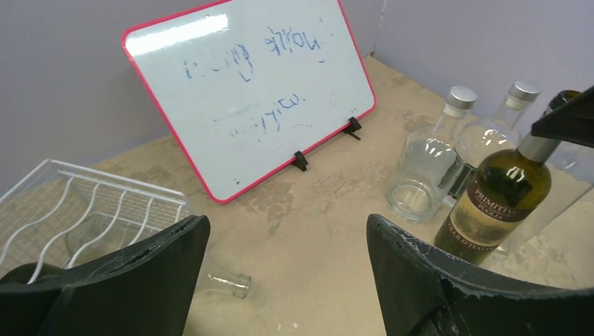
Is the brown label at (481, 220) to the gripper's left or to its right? right
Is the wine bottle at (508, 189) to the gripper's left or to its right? right
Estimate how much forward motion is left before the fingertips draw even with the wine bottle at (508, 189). 12 centimeters
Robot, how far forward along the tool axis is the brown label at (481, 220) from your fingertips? 12 centimeters
